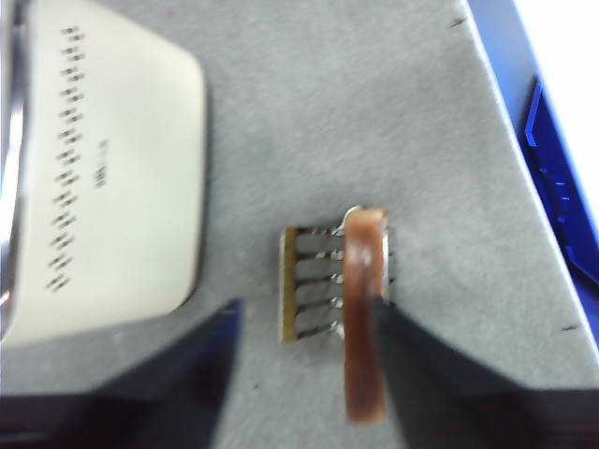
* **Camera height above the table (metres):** 0.313
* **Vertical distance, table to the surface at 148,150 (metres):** 0.082
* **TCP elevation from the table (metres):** 0.203
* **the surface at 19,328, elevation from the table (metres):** 0.164
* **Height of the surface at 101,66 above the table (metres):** 0.122
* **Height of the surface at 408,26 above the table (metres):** 0.000
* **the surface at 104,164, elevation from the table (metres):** 0.119
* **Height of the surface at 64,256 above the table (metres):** 0.144
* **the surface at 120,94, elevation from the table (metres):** 0.107
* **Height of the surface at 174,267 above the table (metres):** 0.047
